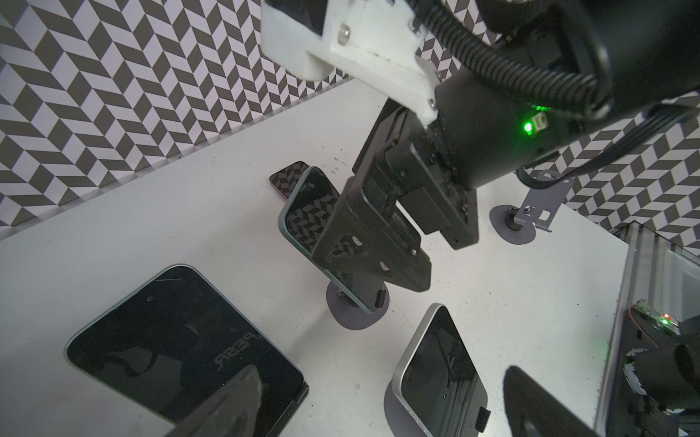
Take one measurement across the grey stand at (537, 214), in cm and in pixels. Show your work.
Real span ≈ 6.8 cm
Edges: (527, 194), (546, 231)
Span in pixels = √((546 − 527)² + (231 − 194)²) = 42 px
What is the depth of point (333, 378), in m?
0.28
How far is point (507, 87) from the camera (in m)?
0.10
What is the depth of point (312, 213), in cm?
20.4
